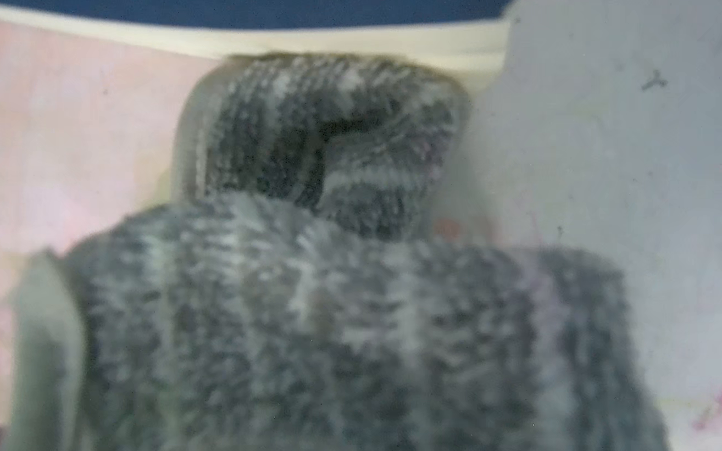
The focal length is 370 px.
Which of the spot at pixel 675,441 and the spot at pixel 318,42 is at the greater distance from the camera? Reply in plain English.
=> My answer is the spot at pixel 675,441.
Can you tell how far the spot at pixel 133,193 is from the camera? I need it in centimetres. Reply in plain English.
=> It's 9.4 cm away.
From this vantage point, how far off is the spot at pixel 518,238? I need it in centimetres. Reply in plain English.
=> Somewhere near 9.5 cm.
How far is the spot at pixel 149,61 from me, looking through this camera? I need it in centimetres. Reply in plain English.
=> The camera is 8.9 cm from the spot at pixel 149,61.
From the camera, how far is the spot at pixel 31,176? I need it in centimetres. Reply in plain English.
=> Looks like 9.4 cm.
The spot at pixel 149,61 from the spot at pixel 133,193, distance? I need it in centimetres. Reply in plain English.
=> Best guess: 3.1 cm.
